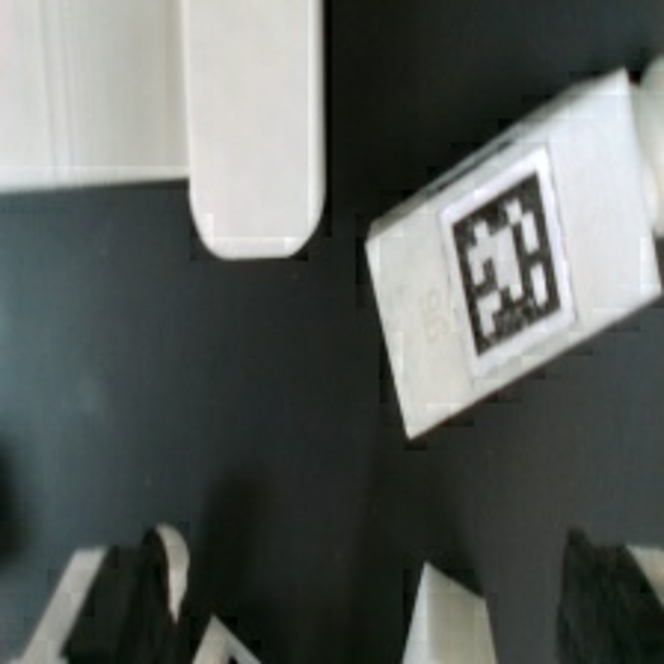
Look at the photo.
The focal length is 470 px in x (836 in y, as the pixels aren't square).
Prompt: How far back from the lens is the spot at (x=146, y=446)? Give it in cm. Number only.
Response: 16.2

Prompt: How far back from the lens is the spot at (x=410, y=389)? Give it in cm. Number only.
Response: 11.7

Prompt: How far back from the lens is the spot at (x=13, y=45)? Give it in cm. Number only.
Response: 12.0

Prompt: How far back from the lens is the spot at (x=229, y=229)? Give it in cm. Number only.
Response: 12.6

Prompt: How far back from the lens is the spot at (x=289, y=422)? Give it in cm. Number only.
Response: 15.5

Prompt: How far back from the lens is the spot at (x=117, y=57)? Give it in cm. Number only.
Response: 12.0

